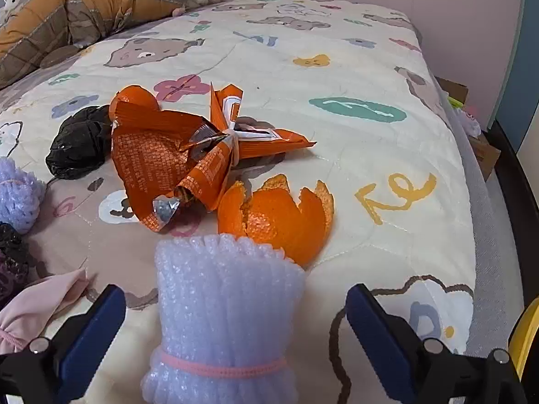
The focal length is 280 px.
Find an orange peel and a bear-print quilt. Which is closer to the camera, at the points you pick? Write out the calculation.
Orange peel: at (271, 218), depth ≈ 13.5 cm
Bear-print quilt: at (340, 73), depth ≈ 34.7 cm
Comparison: 13.5 < 34.7
Closer: orange peel
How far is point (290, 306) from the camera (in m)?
0.095
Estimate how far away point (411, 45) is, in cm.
52.7
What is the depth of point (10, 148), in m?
0.308
